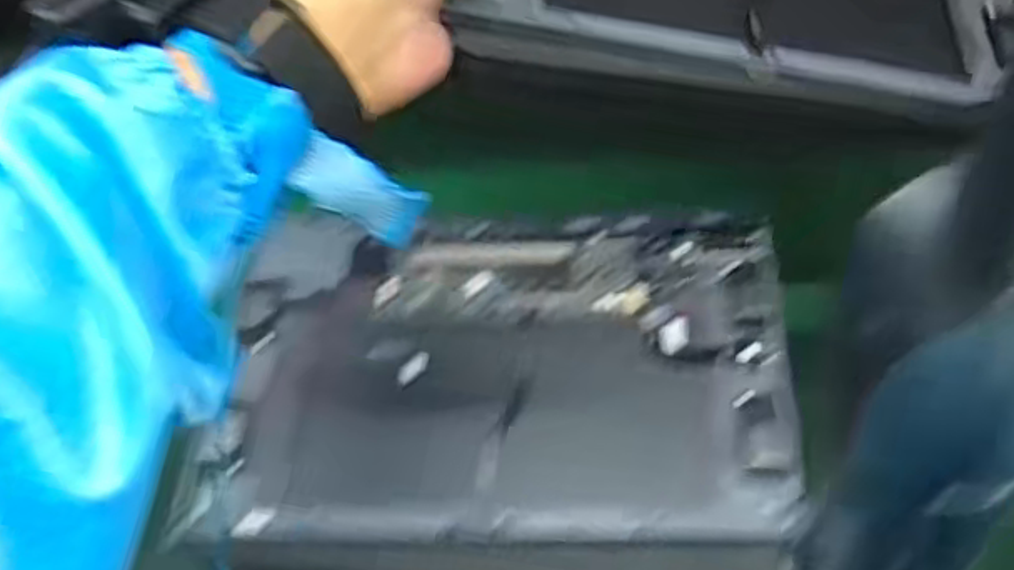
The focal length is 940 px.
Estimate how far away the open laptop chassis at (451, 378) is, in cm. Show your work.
Endpoints: (188, 461), (804, 461)
Real size ~ 27.8 cm
Size in the image = 804 - 188 = 616 px
Depth = focal length * real size / size in the image = 940 * 27.8 / 616 = 42.4 cm
